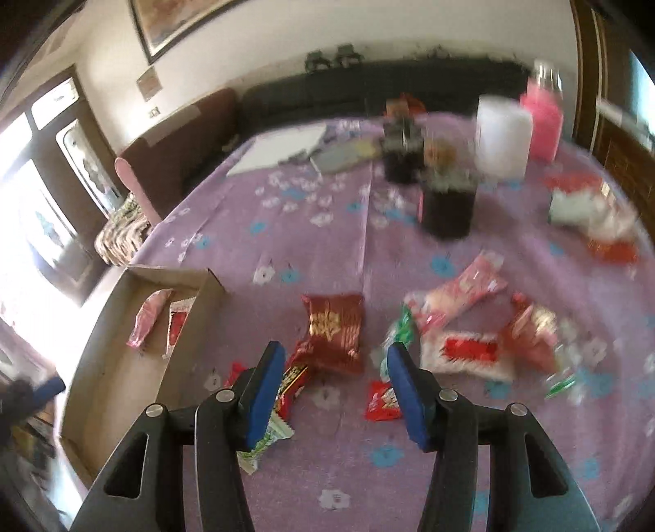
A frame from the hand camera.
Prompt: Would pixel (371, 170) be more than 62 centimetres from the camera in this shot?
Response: no

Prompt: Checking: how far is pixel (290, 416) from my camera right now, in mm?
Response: roughly 169 millimetres

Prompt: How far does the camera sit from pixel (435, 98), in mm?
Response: roughly 1093 millimetres

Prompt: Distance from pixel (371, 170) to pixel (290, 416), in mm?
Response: roughly 334 millimetres

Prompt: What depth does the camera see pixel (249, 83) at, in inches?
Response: roughly 50.6 inches

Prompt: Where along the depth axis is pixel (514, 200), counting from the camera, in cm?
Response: roughly 23.5 centimetres

